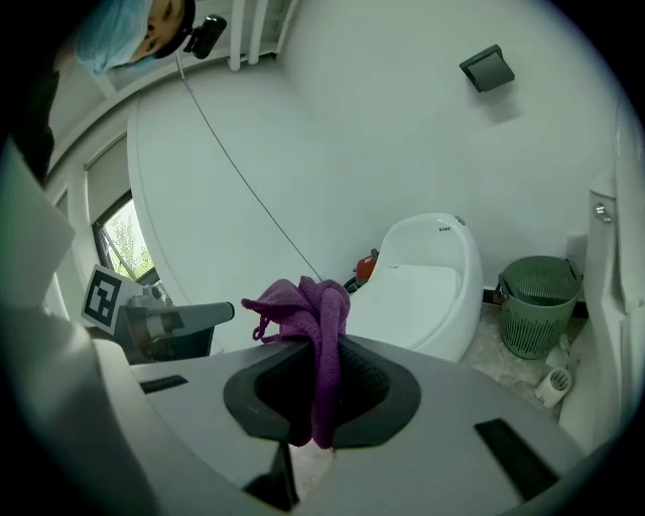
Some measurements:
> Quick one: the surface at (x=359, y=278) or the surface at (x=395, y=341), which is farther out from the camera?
The surface at (x=359, y=278)
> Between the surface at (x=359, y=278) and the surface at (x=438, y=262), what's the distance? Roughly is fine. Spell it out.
Fifty-seven centimetres
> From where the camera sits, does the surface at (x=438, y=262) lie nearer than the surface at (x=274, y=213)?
Yes
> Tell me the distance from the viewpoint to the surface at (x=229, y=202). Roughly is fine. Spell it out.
Eighty-six centimetres
